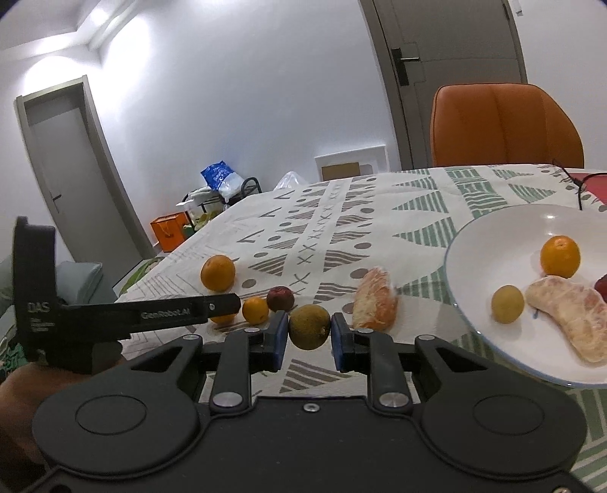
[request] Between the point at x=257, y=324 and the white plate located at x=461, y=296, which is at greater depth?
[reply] The point at x=257, y=324
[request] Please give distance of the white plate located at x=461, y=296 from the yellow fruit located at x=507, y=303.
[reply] Around 3.6 centimeters
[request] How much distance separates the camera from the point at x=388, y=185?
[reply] Around 45.9 centimeters
